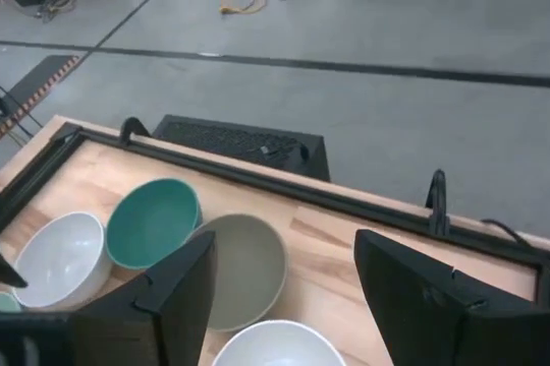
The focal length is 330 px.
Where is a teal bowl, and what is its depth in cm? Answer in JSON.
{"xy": [155, 219], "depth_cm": 54.0}
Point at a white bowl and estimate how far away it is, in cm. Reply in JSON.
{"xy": [62, 262], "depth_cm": 55.9}
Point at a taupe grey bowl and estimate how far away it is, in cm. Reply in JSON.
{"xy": [252, 257], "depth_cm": 44.4}
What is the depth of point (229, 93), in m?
2.16
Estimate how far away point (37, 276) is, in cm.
53.7
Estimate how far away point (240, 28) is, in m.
2.62
